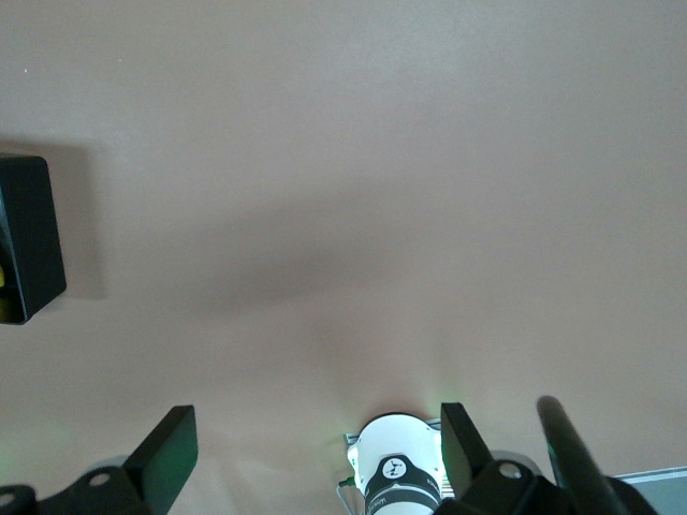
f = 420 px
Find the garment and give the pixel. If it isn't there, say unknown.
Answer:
unknown
Give the pixel coordinates of the box. If it isn't there, say unknown.
Answer:
(27, 235)
